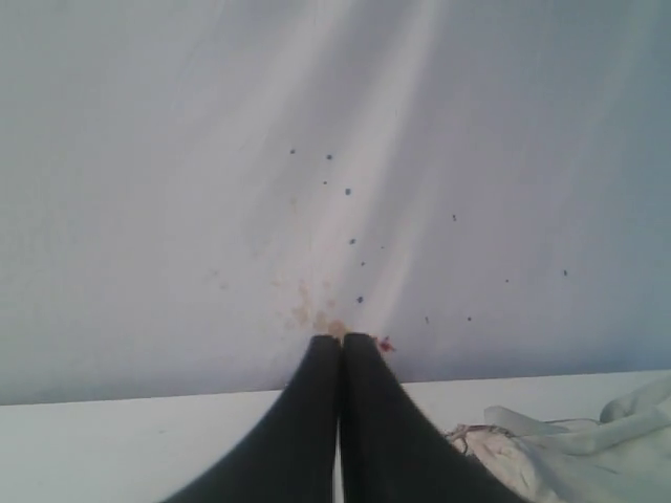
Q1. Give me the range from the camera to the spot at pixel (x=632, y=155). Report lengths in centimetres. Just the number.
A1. 82.7

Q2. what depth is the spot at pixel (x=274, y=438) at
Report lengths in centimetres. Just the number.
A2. 7.4

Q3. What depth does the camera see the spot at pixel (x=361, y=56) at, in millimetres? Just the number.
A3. 757

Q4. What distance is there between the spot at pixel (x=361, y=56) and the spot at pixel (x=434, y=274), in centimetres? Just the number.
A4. 37.7

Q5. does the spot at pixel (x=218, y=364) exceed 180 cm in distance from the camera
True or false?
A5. False.

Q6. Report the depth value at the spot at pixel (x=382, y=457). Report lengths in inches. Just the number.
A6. 2.8

